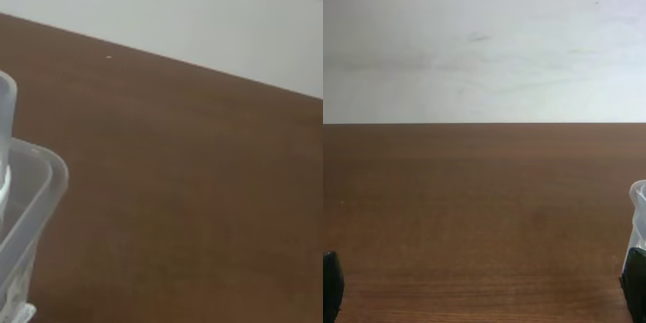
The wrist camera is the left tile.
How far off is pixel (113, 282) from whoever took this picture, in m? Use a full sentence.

Pixel (113, 282) appears at a camera distance of 0.330 m.

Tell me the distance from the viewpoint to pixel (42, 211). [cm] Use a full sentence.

The distance from the camera to pixel (42, 211) is 22.0 cm.

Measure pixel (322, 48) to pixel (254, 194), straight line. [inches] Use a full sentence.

The vector from pixel (322, 48) to pixel (254, 194) has a length of 9.3 in.

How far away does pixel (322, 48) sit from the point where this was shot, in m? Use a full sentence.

Pixel (322, 48) appears at a camera distance of 0.584 m.

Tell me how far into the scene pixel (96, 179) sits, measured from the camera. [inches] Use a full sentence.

The range from the camera to pixel (96, 179) is 16.0 in.

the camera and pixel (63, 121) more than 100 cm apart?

No.

